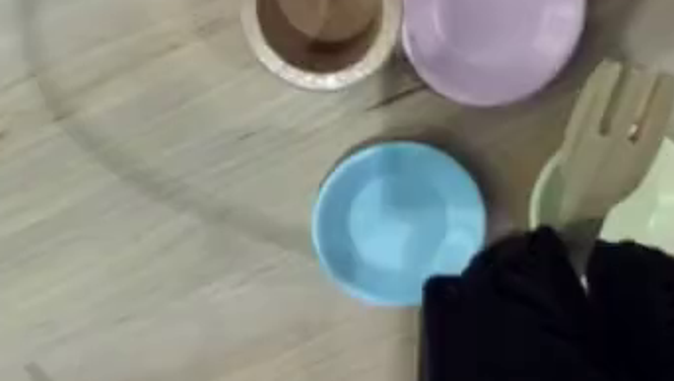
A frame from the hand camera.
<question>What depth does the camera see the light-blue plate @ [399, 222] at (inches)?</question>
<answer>13 in</answer>
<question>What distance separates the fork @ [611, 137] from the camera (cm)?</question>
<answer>19 cm</answer>
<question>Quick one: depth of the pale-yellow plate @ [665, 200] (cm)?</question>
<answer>32 cm</answer>
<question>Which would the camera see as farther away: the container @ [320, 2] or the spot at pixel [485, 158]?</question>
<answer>the spot at pixel [485, 158]</answer>
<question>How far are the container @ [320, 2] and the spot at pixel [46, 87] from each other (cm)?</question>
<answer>12 cm</answer>
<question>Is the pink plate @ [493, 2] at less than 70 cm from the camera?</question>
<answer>yep</answer>
